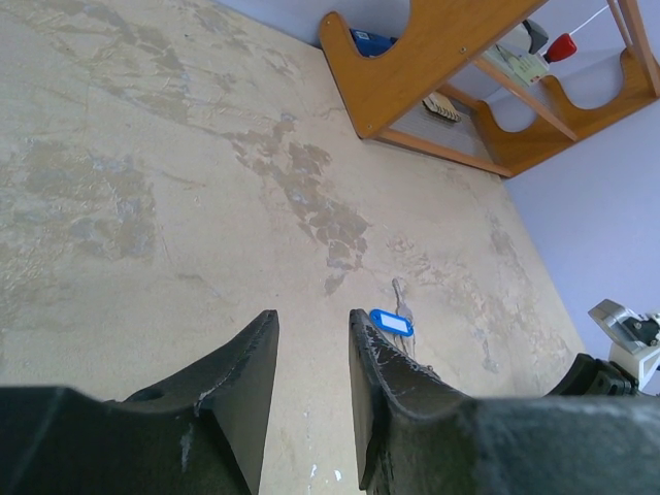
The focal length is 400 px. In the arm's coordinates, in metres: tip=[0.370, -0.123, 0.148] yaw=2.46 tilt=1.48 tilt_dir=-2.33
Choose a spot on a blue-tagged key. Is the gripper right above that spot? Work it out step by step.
Blue-tagged key: pixel (392, 324)
Going straight down, the gripper lands at: (177, 399)
Gap right in the picture ≈ 0.182 m
Gap up in the picture ≈ 0.098 m
Picture right, in the arm's axes = (cos(yaw), sin(yaw)) = (cos(2.46), sin(2.46)) = (-0.777, 0.630)
Picture up, in the arm's axes = (-sin(yaw), cos(yaw)) = (-0.630, -0.777)
Move = gap right × picture right + gap up × picture up = 0.182 × (-0.777, 0.630) + 0.098 × (-0.630, -0.777) = (-0.203, 0.039) m
Target = tip + move = (0.370, -0.123) + (-0.203, 0.039) = (0.167, -0.084) m
Distance to move = √((-0.203)² + 0.039²) = 0.207 m
Lined up (within 0.02 m)? 0.207 ≥ 0.02, so no
